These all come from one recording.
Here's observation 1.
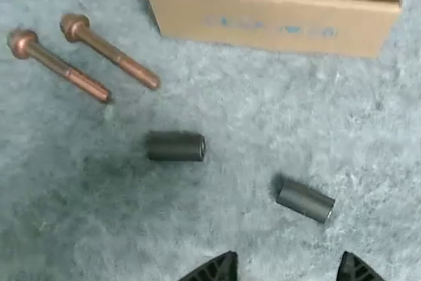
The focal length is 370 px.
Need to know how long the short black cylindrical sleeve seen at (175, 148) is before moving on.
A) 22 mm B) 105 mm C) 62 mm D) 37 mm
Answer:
D
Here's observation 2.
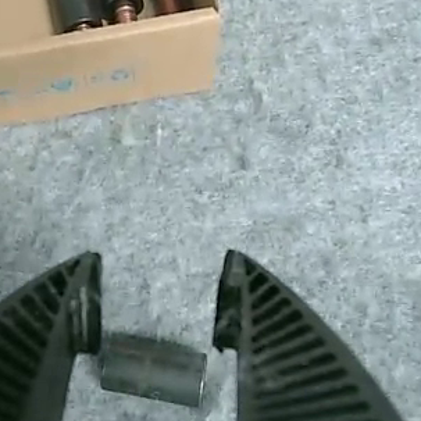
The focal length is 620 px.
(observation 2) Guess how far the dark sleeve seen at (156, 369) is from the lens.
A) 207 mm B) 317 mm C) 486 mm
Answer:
A
